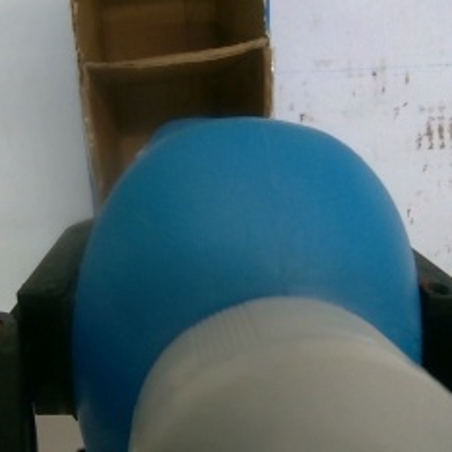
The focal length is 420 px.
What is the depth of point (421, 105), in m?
0.395
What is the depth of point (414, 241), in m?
0.421
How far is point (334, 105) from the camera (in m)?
0.390
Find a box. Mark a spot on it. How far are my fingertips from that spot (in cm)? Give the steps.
Where the fingertips would meet: at (220, 244), depth ≈ 11.2 cm
Box: at (171, 39), depth ≈ 36.9 cm
Ahead = object depth − fingertip depth = 36.9 − 11.2 = 25.7 cm
Right of the fingertips ≈ -1.8 cm
Down from the fingertips ≈ -16.5 cm
Total distance = √(ahead² + right² + down²) = √(25.7² + (-1.8)² + (-16.5)²) = 30.6 cm
